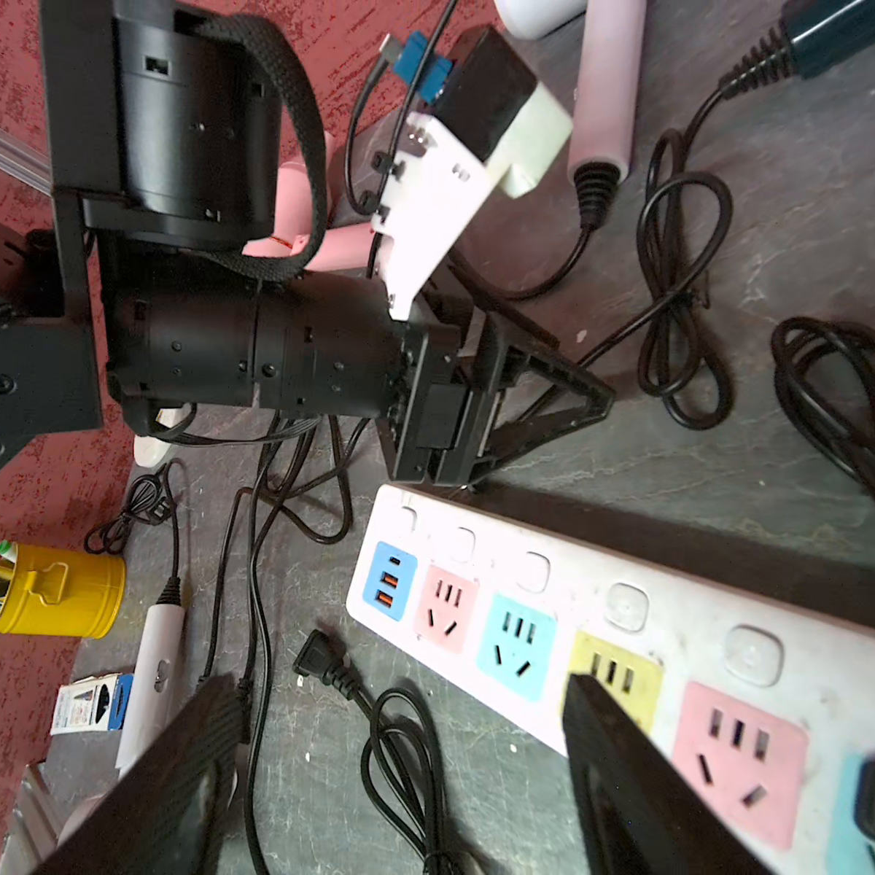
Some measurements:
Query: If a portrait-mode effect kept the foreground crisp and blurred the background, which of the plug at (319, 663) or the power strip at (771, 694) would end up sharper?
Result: the power strip
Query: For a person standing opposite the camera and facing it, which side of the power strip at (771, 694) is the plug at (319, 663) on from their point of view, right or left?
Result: right
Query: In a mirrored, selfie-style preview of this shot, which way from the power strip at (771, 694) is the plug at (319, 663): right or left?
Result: right
